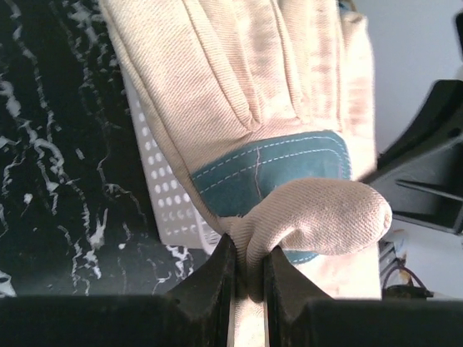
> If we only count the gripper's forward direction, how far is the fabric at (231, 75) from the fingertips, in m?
~0.04 m
